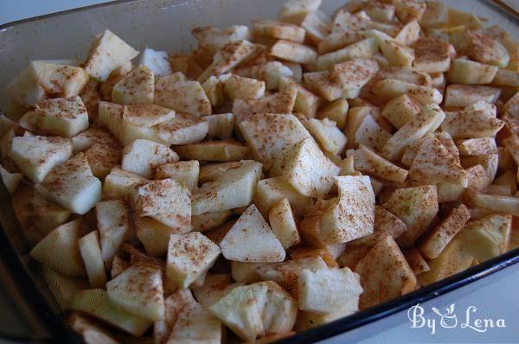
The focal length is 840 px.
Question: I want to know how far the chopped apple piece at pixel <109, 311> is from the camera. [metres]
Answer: In this image, the depth of the chopped apple piece at pixel <109, 311> is roughly 0.294 metres.

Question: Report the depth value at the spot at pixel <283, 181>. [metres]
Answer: The spot at pixel <283, 181> has a depth from the camera of 0.326 metres.

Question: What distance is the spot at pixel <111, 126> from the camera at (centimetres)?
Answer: From the lens, the spot at pixel <111, 126> is about 35.3 centimetres away.

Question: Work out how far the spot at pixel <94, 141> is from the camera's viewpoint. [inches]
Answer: Along the camera's viewing axis, the spot at pixel <94, 141> is 13.6 inches out.

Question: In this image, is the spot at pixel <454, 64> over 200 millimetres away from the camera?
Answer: Yes

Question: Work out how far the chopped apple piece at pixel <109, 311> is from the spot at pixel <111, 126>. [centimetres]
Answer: As the crow flies, the chopped apple piece at pixel <109, 311> to the spot at pixel <111, 126> is 9.1 centimetres.

